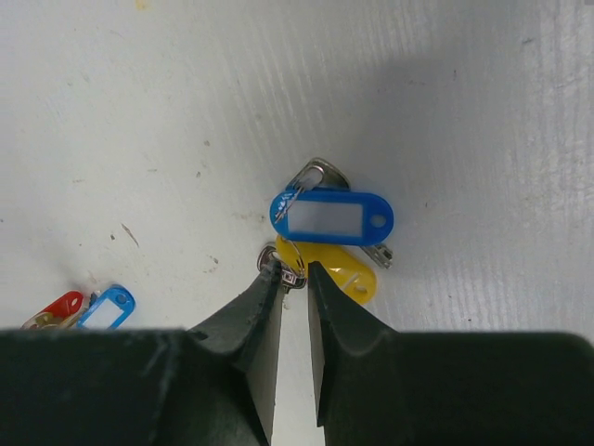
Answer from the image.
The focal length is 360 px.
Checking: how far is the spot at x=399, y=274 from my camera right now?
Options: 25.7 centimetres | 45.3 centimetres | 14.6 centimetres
14.6 centimetres
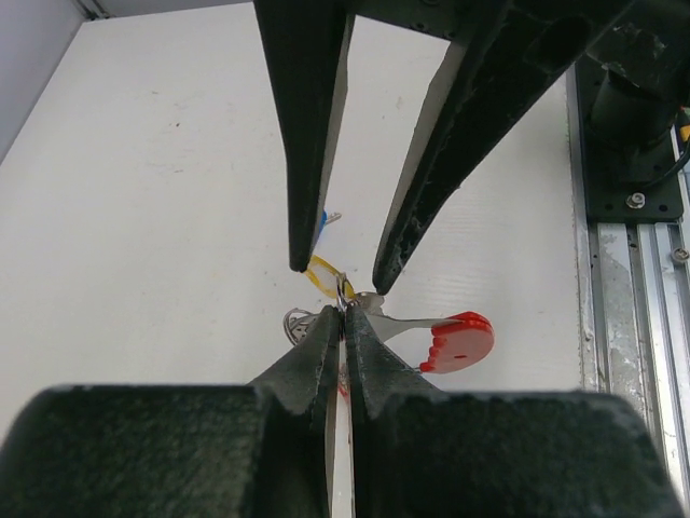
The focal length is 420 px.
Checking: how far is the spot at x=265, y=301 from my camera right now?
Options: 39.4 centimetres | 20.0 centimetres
39.4 centimetres
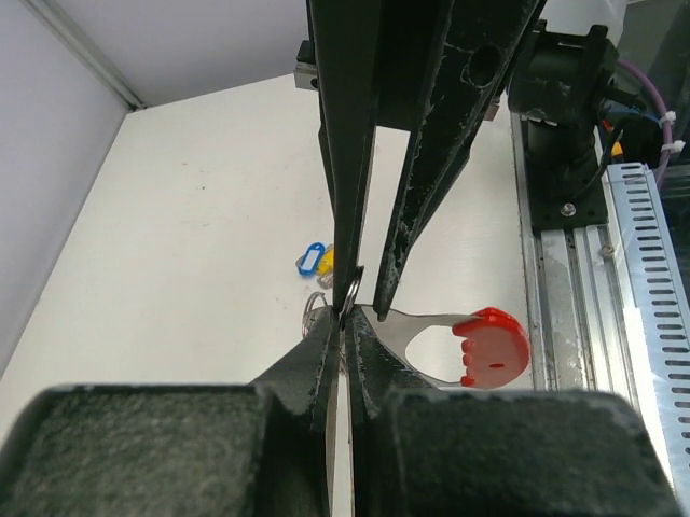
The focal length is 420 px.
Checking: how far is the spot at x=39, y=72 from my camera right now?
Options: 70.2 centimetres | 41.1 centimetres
70.2 centimetres
